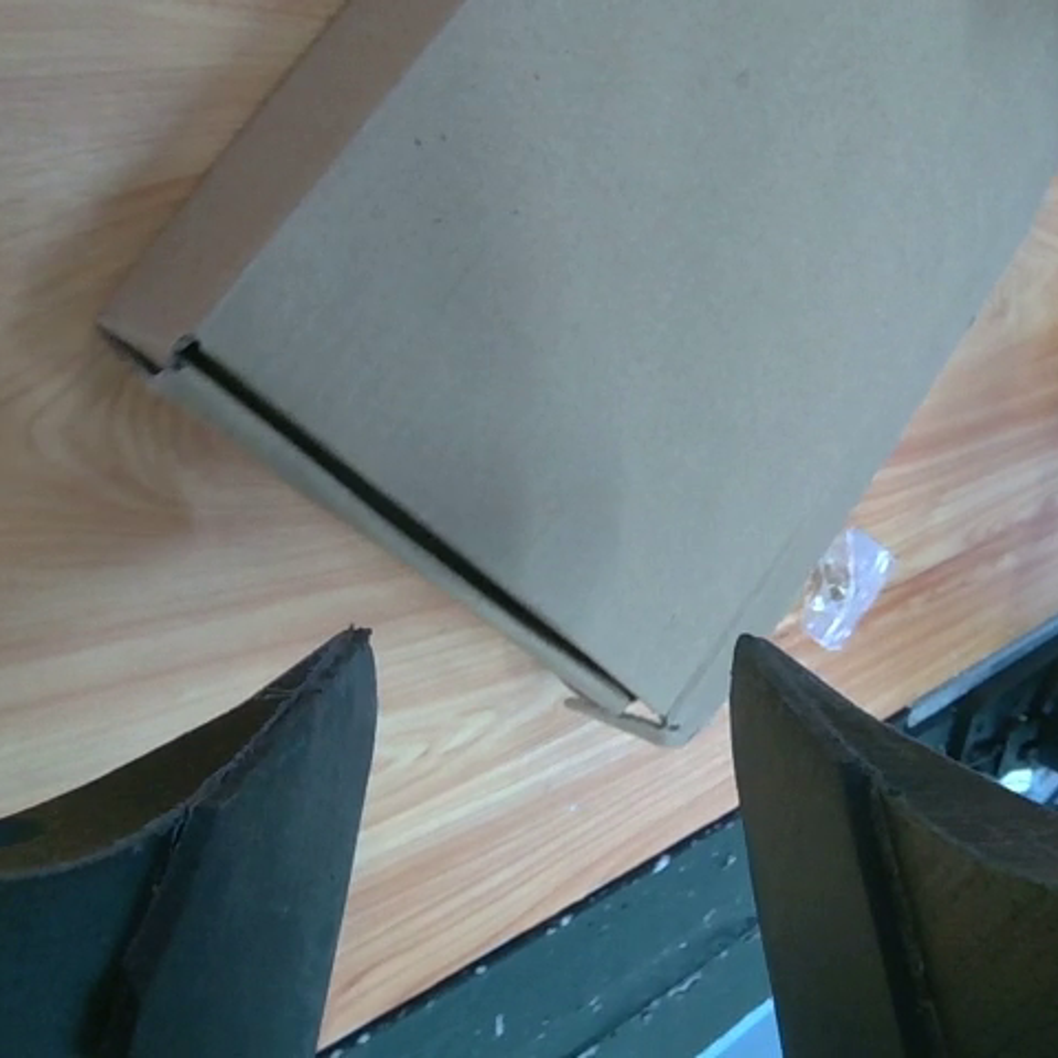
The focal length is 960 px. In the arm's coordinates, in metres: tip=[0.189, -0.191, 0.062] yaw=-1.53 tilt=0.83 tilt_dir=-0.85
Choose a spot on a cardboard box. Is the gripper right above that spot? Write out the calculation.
Cardboard box: at (565, 276)
Spot straight below the gripper: (457, 593)
Gap right in the picture: about 0.019 m
Gap up in the picture: about 0.052 m
Picture right, in the arm's axes = (cos(yaw), sin(yaw)) = (cos(-1.53), sin(-1.53)) = (0.041, -0.999)
Picture up, in the arm's axes = (-sin(yaw), cos(yaw)) = (0.999, 0.041)
Move = gap right * picture right + gap up * picture up = 0.019 * (0.041, -0.999) + 0.052 * (0.999, 0.041) = (0.053, -0.017) m
New position = tip + move = (0.189, -0.191) + (0.053, -0.017) = (0.242, -0.208) m
Length of the move = sqrt(0.053^2 + (-0.017)^2) = 0.056 m
Lined up (within 0.02 m)? 0.056 >= 0.02, so no
